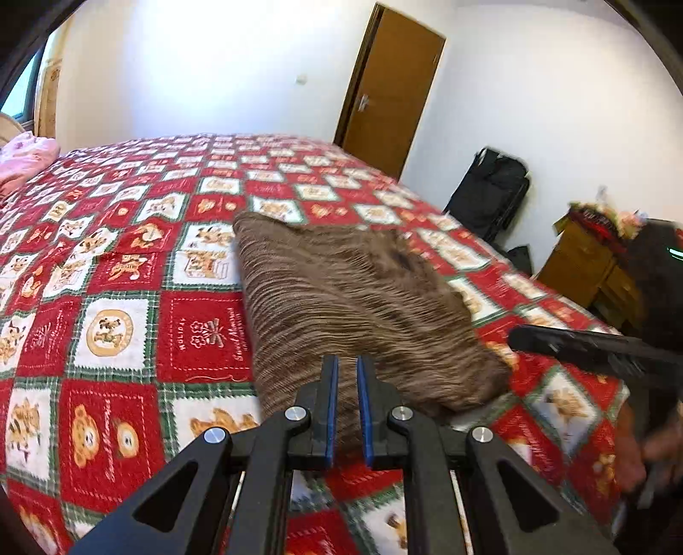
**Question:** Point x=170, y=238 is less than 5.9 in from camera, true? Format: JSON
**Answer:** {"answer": false}

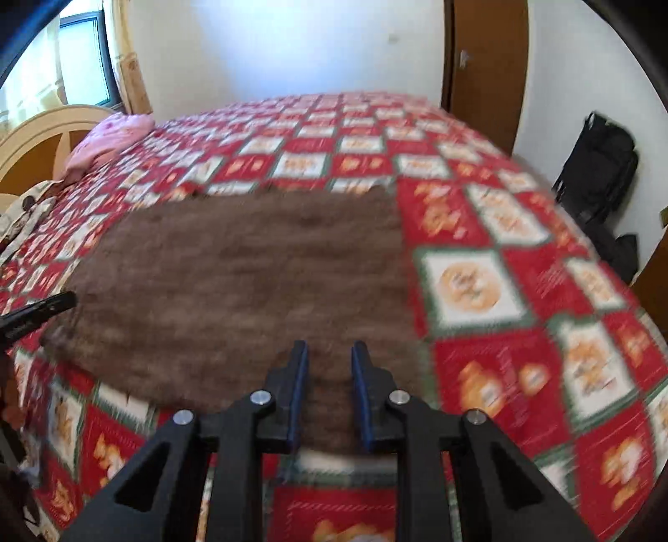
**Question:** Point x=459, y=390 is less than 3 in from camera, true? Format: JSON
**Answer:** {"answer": false}

